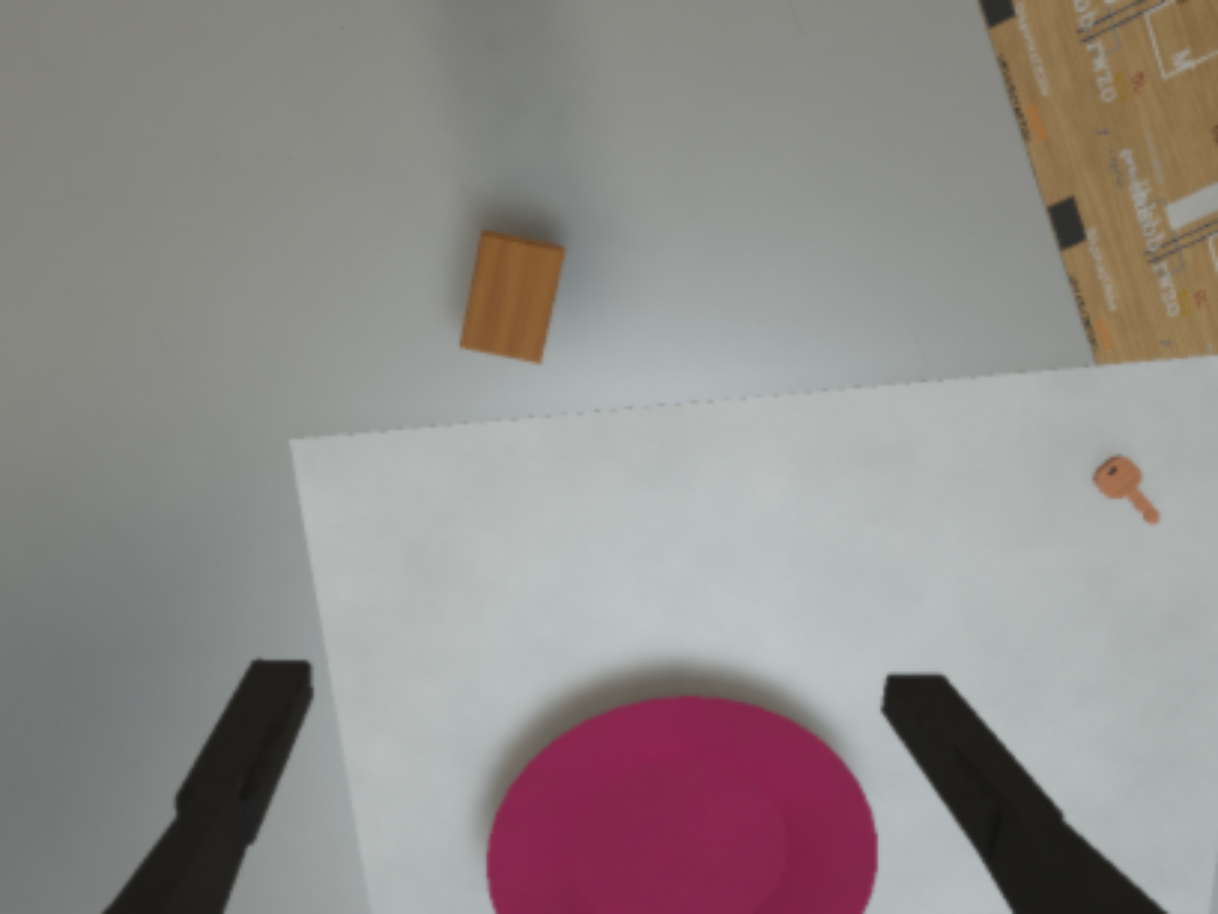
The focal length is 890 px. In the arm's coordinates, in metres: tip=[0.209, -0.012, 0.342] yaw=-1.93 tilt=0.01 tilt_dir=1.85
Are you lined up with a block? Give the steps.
Block: pixel (511, 297)
Going straight down, the gripper lands at: (552, 345)
Offset right in the image ≈ -0.018 m
Offset up in the image ≈ 0.023 m
Image right, in the arm's axes = (cos(yaw), sin(yaw)) = (cos(-1.93), sin(-1.93)) = (-0.352, -0.936)
Image up, in the arm's axes = (-sin(yaw), cos(yaw)) = (0.936, -0.352)
Move = offset right × image right + offset up × image up = -0.018 × (-0.352, -0.936) + 0.023 × (0.936, -0.352) = (0.028, 0.009) m
Target = tip + move = (0.209, -0.012) + (0.028, 0.009) = (0.237, -0.003) m
Distance to move = √(0.028² + 0.009²) = 0.029 m
Lined up (within 0.02 m)? 0.029 ≥ 0.02, so no
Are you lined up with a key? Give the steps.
Key: pixel (1123, 485)
Going straight down, the gripper lands at: (552, 345)
Offset right in the image ≈ 0.266 m
Offset up in the image ≈ -0.059 m
Image right, in the arm's axes = (cos(yaw), sin(yaw)) = (cos(-1.93), sin(-1.93)) = (-0.352, -0.936)
Image up, in the arm's axes = (-sin(yaw), cos(yaw)) = (0.936, -0.352)
Move = offset right × image right + offset up × image up = 0.266 × (-0.352, -0.936) + (-0.059) × (0.936, -0.352) = (-0.149, -0.228) m
Target = tip + move = (0.209, -0.012) + (-0.149, -0.228) = (0.060, -0.240) m
Distance to move = √((-0.149)² + (-0.228)²) = 0.272 m
Lined up (within 0.02 m)? 0.272 ≥ 0.02, so no
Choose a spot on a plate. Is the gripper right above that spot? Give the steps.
Plate: pixel (682, 858)
Going straight down, the gripper lands at: (552, 345)
Offset right in the image ≈ 0.076 m
Offset up in the image ≈ -0.270 m
Image right, in the arm's axes = (cos(yaw), sin(yaw)) = (cos(-1.93), sin(-1.93)) = (-0.352, -0.936)
Image up, in the arm's axes = (-sin(yaw), cos(yaw)) = (0.936, -0.352)
Move = offset right × image right + offset up × image up = 0.076 × (-0.352, -0.936) + (-0.270) × (0.936, -0.352) = (-0.279, 0.024) m
Target = tip + move = (0.209, -0.012) + (-0.279, 0.024) = (-0.070, 0.012) m
Distance to move = √((-0.279)² + 0.024²) = 0.280 m
Lined up (within 0.02 m)? 0.280 ≥ 0.02, so no
